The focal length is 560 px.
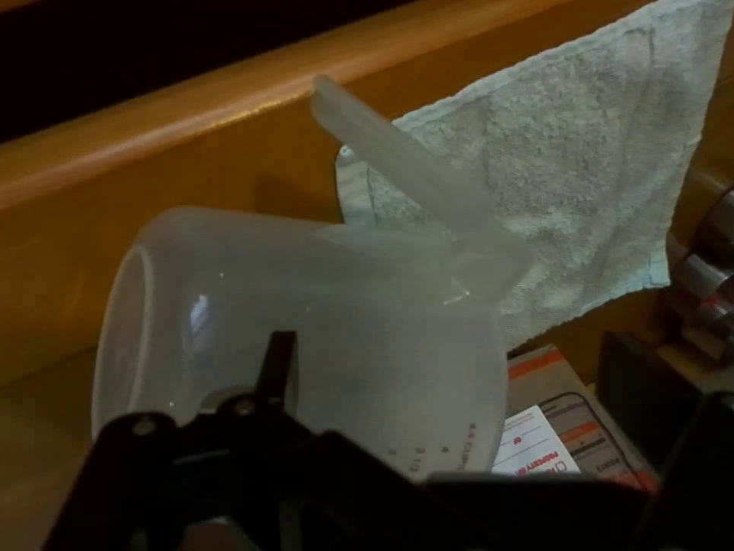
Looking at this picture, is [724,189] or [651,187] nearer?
[651,187]

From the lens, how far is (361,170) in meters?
0.256

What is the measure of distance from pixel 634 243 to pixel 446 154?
0.201 metres

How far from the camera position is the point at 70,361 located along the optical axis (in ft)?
0.838

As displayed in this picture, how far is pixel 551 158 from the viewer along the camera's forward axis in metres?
0.307

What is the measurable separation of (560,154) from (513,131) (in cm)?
4.3

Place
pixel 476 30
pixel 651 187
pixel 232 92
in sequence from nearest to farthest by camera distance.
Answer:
pixel 232 92
pixel 476 30
pixel 651 187

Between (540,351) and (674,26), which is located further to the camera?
(540,351)

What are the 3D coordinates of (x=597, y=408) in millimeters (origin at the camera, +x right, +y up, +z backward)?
(162, -94, -403)

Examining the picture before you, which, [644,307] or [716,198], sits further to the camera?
[644,307]

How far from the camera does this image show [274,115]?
22.4 cm

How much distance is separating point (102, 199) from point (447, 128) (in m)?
0.153

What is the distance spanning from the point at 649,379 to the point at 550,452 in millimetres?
269

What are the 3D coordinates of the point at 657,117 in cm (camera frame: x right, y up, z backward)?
(16.2, 8.8, -32.1)

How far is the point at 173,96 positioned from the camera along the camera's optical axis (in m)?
0.220

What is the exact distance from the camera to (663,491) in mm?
82

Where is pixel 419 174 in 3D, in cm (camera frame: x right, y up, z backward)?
(2.4, 4.7, -26.4)

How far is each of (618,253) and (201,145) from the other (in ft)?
0.999

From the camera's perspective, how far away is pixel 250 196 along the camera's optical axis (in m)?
0.242

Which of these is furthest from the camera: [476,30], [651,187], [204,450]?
[651,187]

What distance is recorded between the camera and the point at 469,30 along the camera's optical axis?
24.2 centimetres

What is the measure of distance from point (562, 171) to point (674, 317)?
0.295 metres

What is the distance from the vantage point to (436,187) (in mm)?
275
